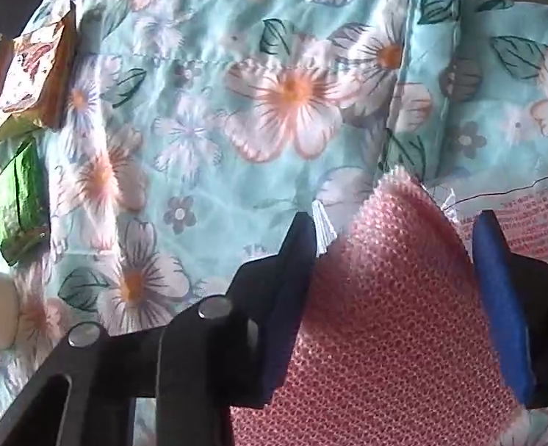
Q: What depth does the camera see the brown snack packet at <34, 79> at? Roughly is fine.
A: 0.28 m
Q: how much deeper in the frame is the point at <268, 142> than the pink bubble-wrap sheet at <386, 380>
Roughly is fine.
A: 0.10 m
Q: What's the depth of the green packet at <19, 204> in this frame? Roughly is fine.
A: 0.27 m
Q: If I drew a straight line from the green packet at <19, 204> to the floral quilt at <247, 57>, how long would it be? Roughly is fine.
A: 0.18 m
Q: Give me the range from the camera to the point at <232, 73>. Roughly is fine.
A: 0.23 m
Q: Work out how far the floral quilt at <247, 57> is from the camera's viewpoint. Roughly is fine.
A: 0.23 m
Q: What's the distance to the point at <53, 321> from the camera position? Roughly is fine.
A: 0.25 m
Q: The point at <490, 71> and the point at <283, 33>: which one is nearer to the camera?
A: The point at <490, 71>
